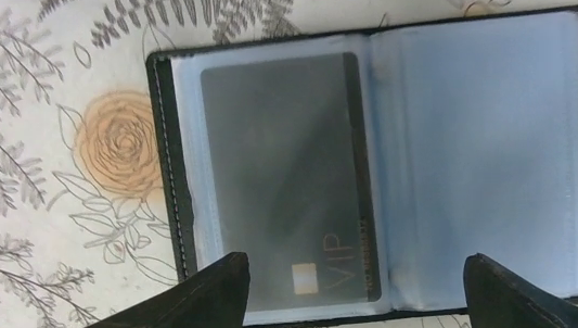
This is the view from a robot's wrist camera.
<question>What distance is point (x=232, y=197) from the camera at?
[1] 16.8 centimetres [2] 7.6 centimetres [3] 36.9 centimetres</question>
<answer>[1] 16.8 centimetres</answer>
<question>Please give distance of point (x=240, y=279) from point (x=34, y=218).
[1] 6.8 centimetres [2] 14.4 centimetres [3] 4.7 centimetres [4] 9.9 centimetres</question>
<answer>[4] 9.9 centimetres</answer>
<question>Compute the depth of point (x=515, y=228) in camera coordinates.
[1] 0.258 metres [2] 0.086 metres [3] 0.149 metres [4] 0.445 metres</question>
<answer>[3] 0.149 metres</answer>
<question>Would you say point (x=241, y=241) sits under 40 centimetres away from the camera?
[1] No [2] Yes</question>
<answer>[2] Yes</answer>
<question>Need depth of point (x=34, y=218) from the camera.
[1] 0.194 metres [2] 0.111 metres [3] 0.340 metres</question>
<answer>[1] 0.194 metres</answer>
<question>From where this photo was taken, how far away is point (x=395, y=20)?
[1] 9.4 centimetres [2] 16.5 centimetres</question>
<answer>[2] 16.5 centimetres</answer>
